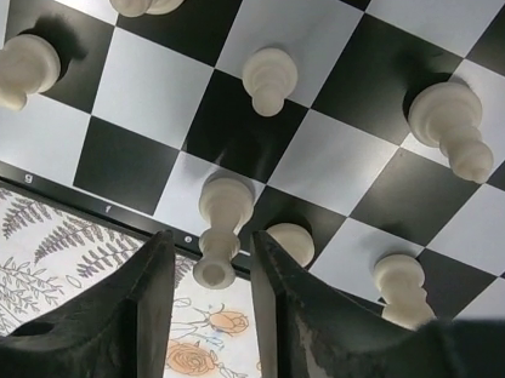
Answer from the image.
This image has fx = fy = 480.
After rotating the image 180 degrees, does the cream-white rook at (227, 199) appear to the left of the white pawn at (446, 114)?
no
Which direction, as seen by the camera, would carry the cream-white rook away from the white pawn rather than toward it: right or left?
left
